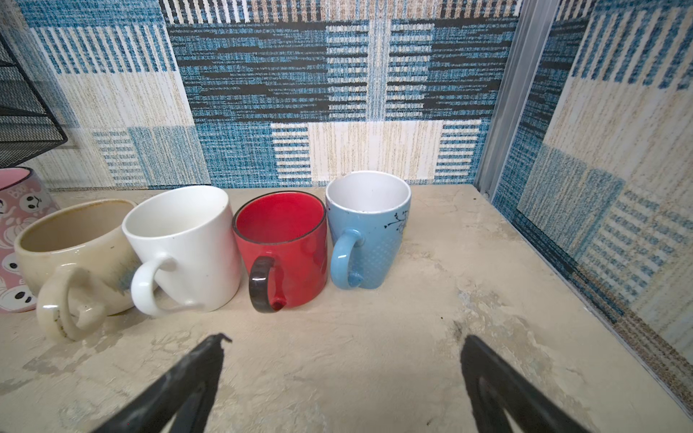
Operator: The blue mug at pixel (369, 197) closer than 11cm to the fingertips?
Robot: no
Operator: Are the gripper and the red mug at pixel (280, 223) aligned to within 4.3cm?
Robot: no
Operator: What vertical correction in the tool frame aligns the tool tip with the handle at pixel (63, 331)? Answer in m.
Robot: Shift 0.063m down.
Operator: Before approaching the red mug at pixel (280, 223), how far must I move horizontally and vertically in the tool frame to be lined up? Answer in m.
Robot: Go 0.069m to the left and 0.049m down.
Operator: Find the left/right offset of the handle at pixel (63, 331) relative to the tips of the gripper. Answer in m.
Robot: Looks like 0.200m to the left.
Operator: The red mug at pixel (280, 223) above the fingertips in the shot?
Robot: Yes.
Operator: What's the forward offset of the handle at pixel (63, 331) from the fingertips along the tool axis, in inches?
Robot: Looks like 2.4in.
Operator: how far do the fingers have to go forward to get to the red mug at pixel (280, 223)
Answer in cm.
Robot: About 18.7cm, forward only.
